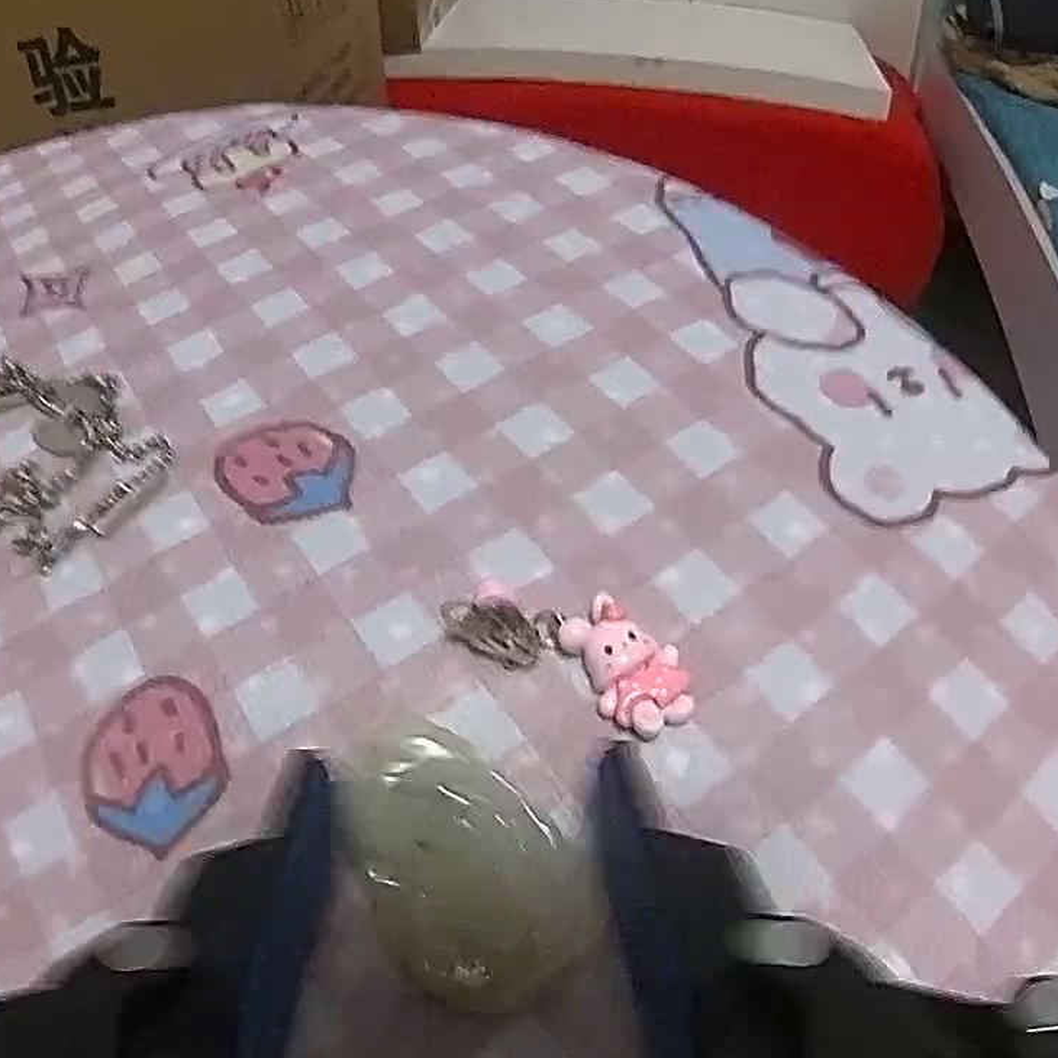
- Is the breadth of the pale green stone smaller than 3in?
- yep
